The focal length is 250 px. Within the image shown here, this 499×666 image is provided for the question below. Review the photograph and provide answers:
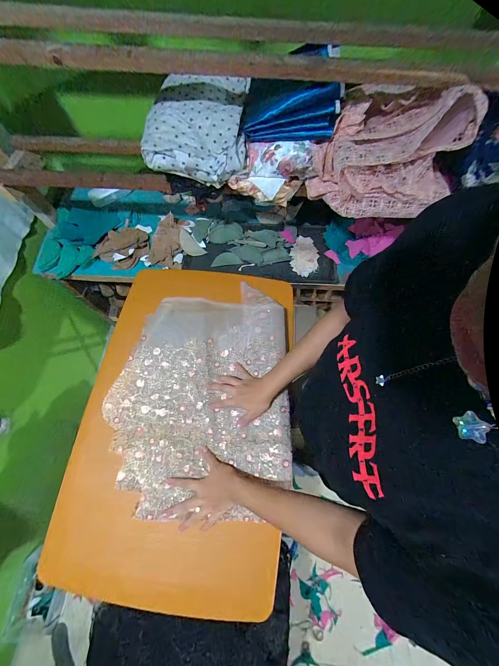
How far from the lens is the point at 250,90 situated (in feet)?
1.860

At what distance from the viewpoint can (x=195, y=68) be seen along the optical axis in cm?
44.8

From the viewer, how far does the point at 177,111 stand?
532 millimetres

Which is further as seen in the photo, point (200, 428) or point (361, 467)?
point (200, 428)

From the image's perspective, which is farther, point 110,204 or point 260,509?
point 110,204

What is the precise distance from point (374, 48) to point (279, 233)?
47.7 centimetres

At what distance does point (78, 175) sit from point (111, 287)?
1.494 ft

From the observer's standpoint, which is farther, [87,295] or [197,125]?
[87,295]

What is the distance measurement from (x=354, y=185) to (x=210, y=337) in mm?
485

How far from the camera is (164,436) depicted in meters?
0.537

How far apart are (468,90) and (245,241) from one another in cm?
59.1

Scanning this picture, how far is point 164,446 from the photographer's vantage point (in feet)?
1.739

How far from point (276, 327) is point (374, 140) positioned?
1.471 feet

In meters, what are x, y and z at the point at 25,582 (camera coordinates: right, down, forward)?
(-0.859, 0.961, 0.942)

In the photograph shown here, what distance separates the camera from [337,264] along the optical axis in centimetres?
84.2

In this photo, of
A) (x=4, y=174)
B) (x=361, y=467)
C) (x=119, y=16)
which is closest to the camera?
(x=361, y=467)

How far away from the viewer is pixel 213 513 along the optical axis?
1.572 feet

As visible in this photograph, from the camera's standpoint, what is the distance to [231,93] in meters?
0.566

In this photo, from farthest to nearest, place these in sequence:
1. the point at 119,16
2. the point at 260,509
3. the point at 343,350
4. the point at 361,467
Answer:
the point at 119,16, the point at 260,509, the point at 343,350, the point at 361,467

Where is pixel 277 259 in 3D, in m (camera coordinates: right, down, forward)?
(0.097, -0.249, 0.837)

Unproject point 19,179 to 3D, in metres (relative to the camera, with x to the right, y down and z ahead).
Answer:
(-0.629, -0.417, 0.683)

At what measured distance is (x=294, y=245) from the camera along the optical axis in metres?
0.869

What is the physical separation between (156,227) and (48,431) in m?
1.072
